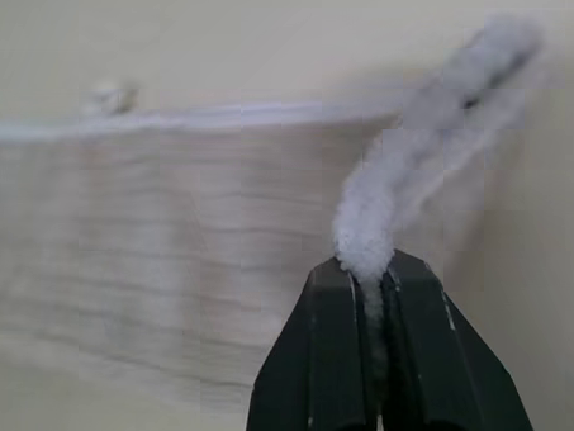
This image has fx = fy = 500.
pixel 421,261 camera depth ... 8.1 cm
pixel 355,246 distance from viewpoint ... 8.4 cm
Euclidean distance pixel 250,420 to pixel 402,377 ... 2.1 cm
pixel 422,339 depth value ... 6.5 cm
straight-line distance pixel 355,246 to pixel 422,339 ... 2.3 cm
